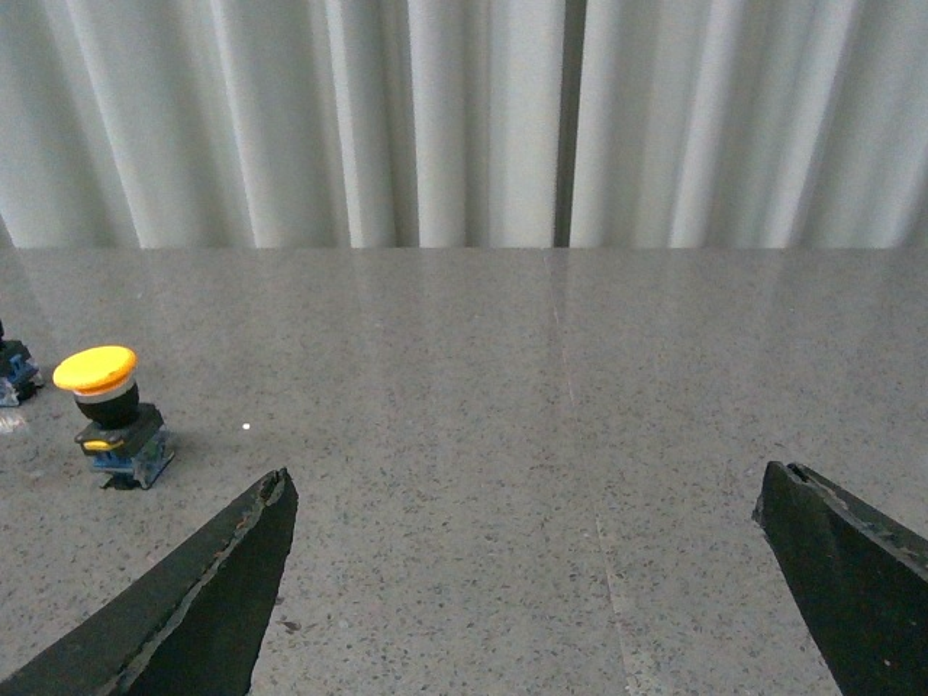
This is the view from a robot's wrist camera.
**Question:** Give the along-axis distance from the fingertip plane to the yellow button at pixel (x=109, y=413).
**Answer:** Approx. 175 mm.

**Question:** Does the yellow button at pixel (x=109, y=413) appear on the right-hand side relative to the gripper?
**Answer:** No

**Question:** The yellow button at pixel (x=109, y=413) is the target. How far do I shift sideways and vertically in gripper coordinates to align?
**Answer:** 200 mm to the left, 113 mm down.

